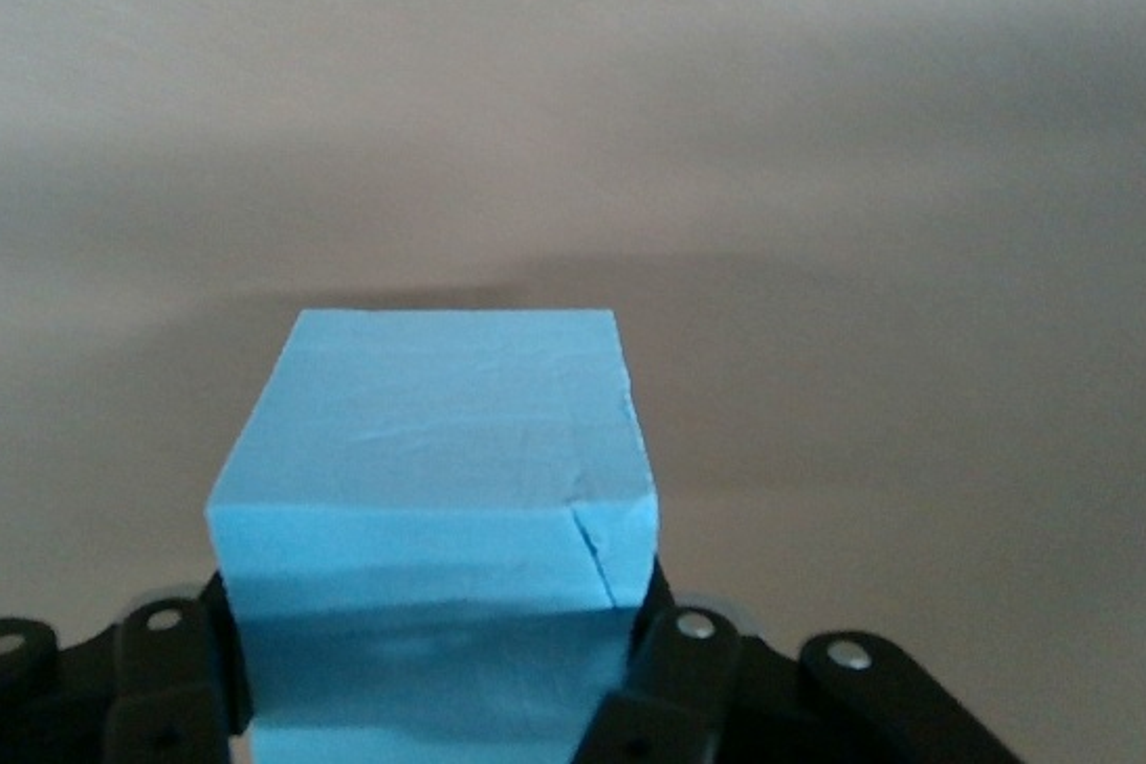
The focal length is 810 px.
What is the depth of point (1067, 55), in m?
0.192
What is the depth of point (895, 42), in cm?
19.1
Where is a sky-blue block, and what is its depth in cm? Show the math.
Location: (434, 513)
Endpoints: (212, 536), (656, 536)
Span in pixels = 656 - 212 = 444 px
Real span ≈ 6.4 cm
Depth = focal length · real span / span in pixels = 810 · 6.4 / 444 = 11.7 cm
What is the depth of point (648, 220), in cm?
20.3
